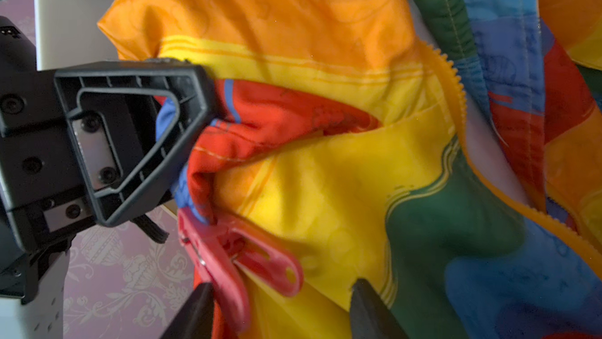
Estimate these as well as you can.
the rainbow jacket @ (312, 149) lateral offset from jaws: Right 1.1 cm.
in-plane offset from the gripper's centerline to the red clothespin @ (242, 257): Left 1.2 cm and up 0.8 cm.
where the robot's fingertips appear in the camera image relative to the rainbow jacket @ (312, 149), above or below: Below.
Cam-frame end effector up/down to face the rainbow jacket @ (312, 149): Up.
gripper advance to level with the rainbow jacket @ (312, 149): 2.4 cm.
